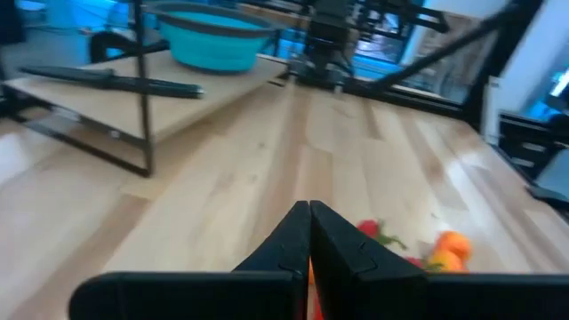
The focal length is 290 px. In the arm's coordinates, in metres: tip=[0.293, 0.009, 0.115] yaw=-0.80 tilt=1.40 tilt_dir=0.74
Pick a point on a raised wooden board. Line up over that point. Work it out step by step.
Raised wooden board: at (192, 104)
Spot straight below the gripper: below the picture
Gap right in the picture: about -0.119 m
Gap up in the picture: about 0.263 m
Picture right, in the arm's axes = (cos(yaw), sin(yaw)) = (cos(-0.80), sin(-0.80)) = (0.697, -0.717)
Picture up, in the arm's axes = (-sin(yaw), cos(yaw)) = (0.717, 0.697)
Move = gap right * picture right + gap up * picture up = -0.119 * (0.697, -0.717) + 0.263 * (0.717, 0.697) = (0.106, 0.269) m
Goal = tip + move = (0.293, 0.009) + (0.106, 0.269) = (0.399, 0.278) m
Distance to move = sqrt(0.106^2 + 0.269^2) = 0.289 m
Lined up to begin with (within 0.02 m)? 0.289 >= 0.02, so no
